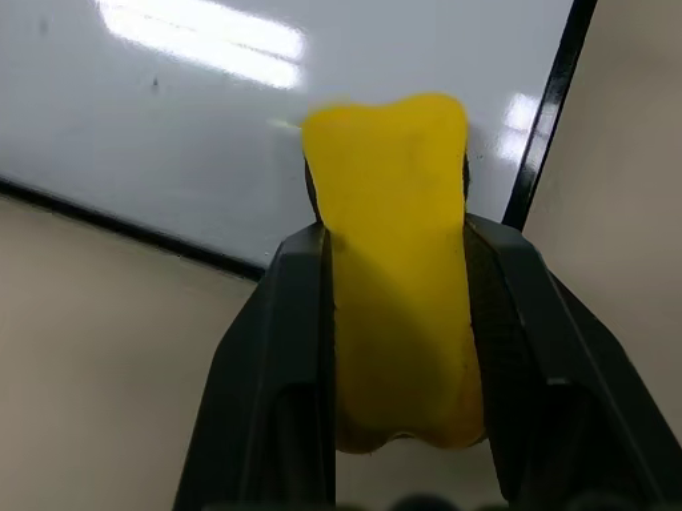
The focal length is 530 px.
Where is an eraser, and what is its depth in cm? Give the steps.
Pixel: (396, 257)
Edges: (382, 105), (402, 435)
Apparent size = √((402 − 382)² + (435 − 105)²) = 331 px
Actual size ≈ 6.0 cm
Depth = focal length × actual size ÷ apparent size = 530 × 6.0 ÷ 331 = 9.6 cm
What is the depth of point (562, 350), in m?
0.064
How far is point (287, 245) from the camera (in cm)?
8.6
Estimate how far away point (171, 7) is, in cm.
12.5
